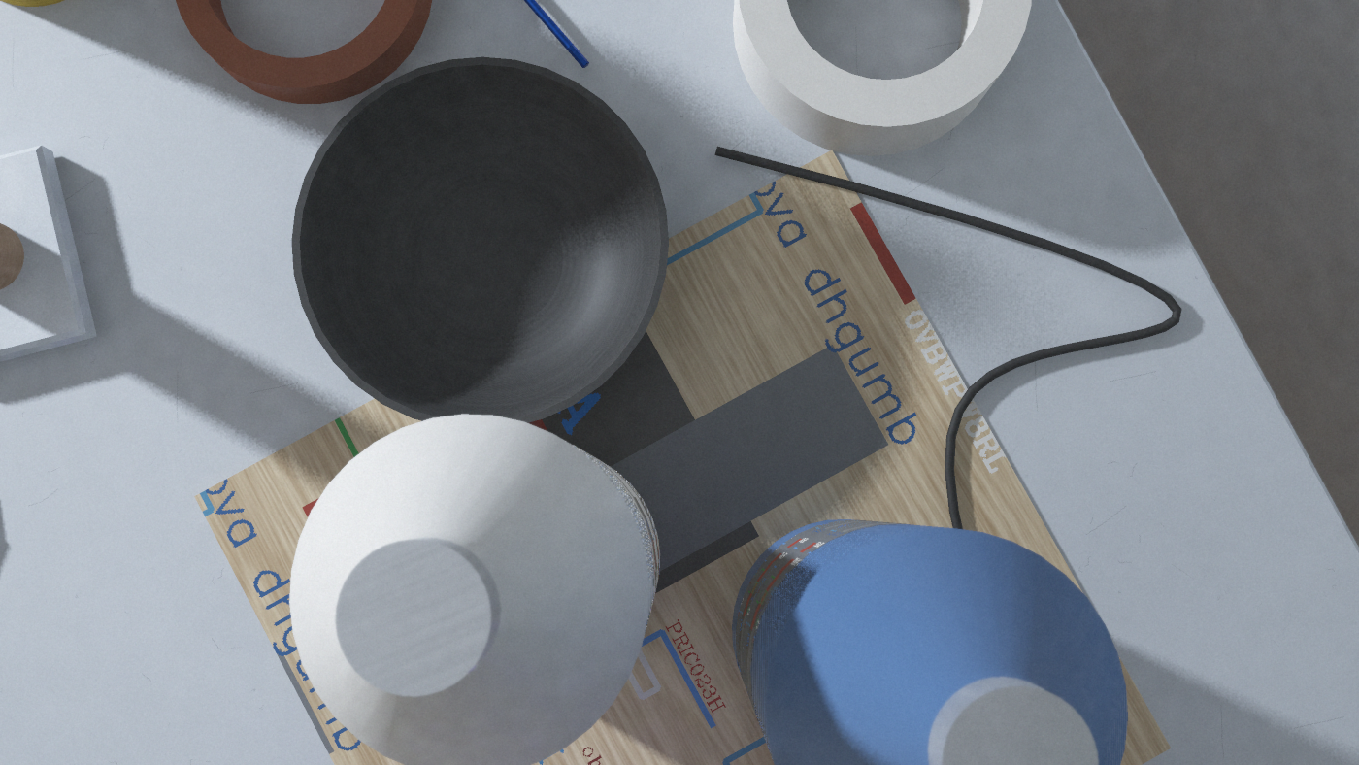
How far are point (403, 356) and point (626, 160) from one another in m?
0.116

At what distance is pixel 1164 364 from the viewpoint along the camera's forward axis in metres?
0.607

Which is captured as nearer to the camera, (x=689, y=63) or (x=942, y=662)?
(x=942, y=662)

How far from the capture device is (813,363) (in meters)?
0.606

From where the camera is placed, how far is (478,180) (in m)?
0.608

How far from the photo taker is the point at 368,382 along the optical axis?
0.562m

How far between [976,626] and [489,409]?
0.288 meters

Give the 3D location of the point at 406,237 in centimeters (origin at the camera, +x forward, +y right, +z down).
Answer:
(60.5, -11.0, -5.8)

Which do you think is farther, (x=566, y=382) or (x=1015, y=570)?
(x=566, y=382)

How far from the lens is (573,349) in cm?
59.4

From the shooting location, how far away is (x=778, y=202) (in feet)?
2.006

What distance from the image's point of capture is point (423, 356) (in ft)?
1.952

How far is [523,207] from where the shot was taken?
0.607 m

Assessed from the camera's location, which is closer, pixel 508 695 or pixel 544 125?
pixel 508 695

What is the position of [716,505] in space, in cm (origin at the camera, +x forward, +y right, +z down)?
(60.1, 1.5, 4.9)

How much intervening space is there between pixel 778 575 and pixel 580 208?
0.200m

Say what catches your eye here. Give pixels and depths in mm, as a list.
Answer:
- bowl (480, 242): 606 mm

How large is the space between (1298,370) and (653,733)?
613 millimetres
